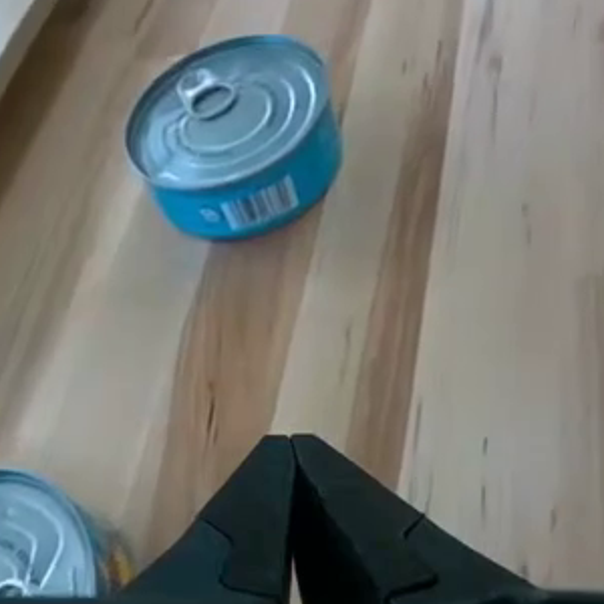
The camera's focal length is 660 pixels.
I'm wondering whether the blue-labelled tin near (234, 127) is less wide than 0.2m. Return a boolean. True
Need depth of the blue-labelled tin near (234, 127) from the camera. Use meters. The blue-labelled tin near (234, 127) lies at roughly 0.25m from the camera.
